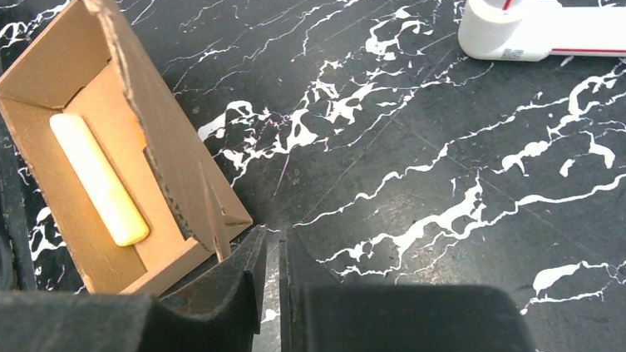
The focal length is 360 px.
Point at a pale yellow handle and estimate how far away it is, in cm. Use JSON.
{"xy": [111, 200], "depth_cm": 25.7}
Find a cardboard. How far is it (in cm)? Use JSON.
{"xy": [85, 72], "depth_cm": 27.2}
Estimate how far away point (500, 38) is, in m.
0.202
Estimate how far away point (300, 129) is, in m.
0.256
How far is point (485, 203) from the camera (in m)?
0.216
